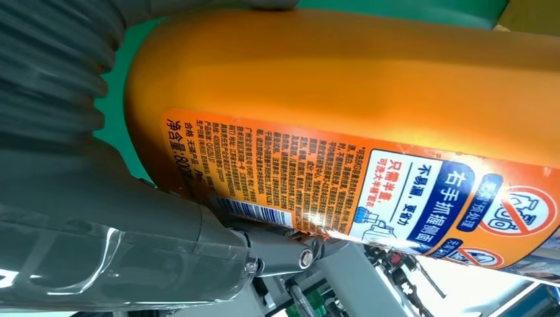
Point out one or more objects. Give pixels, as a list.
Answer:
- bottle (369,126)

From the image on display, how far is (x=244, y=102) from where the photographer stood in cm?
8.3

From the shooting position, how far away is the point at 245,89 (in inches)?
3.25
